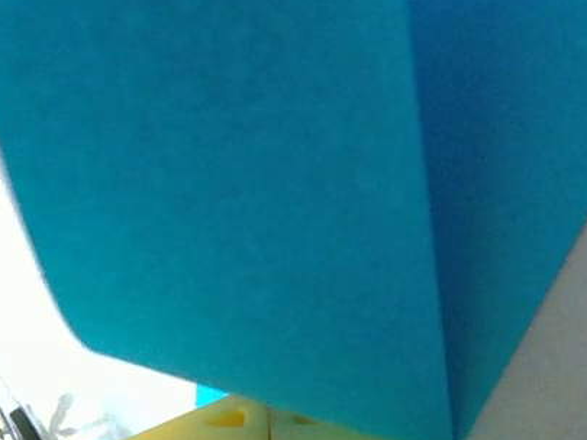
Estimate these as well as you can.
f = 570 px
Gripper-frame vertical error to the creased paper sheet at (238,185)?
up 5.0 cm
By how much, and which way, is the creased paper sheet at (238,185) off to the side of the gripper?
left 0.4 cm
